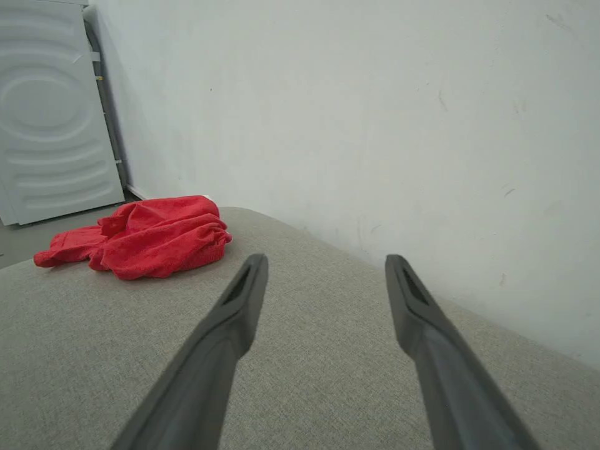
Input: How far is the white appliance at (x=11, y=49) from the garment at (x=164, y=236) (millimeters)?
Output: 1324 millimetres.
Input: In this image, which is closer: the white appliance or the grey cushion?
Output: The grey cushion.
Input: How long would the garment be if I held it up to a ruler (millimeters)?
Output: 256 millimetres.
